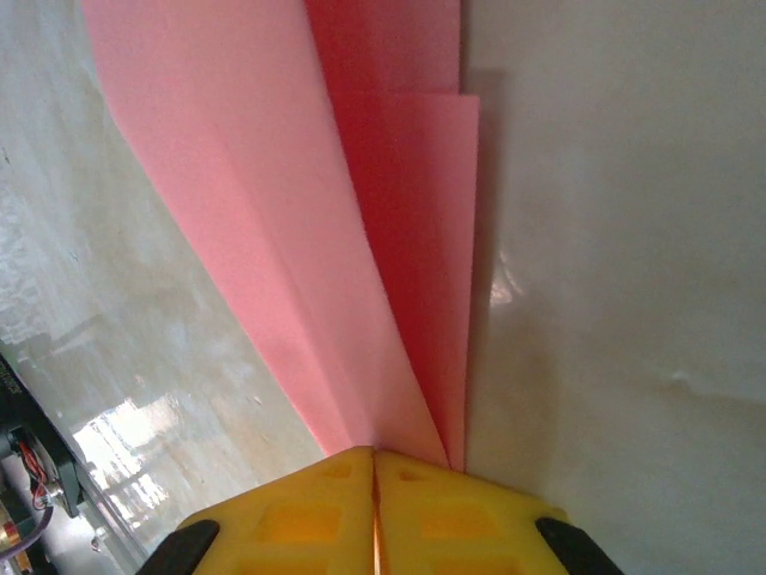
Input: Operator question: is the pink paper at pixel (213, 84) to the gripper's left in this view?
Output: Yes
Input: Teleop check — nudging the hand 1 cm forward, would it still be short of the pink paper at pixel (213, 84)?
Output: Yes
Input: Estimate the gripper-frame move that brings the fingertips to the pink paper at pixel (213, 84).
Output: 3.1 cm left / 7.0 cm up / 2.3 cm forward
